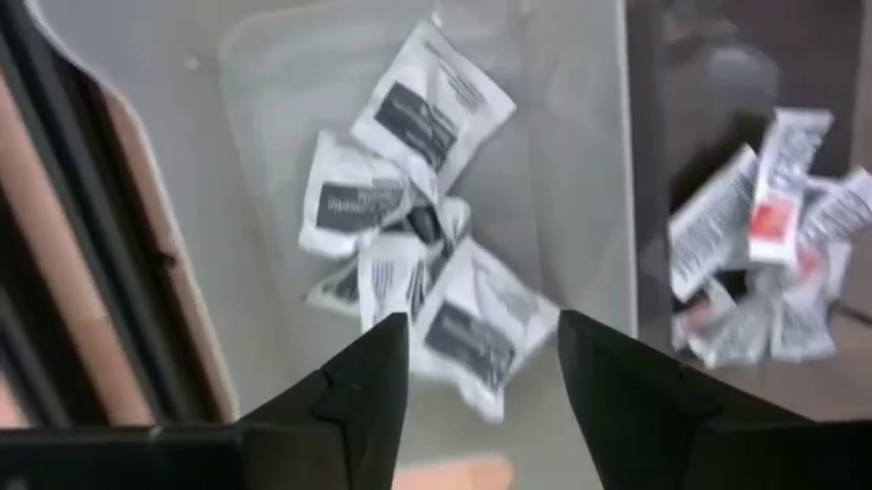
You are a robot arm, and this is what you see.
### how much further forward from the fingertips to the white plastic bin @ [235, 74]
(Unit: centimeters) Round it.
Roughly 9 centimeters ahead of the tips.

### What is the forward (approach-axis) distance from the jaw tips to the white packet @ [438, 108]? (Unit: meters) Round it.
I'd say 0.10 meters.

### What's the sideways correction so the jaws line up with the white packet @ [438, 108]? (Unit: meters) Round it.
0.01 meters to the left.

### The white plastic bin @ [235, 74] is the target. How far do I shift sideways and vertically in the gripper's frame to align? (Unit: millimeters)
You'd move 93 millimeters to the left and 61 millimeters up.

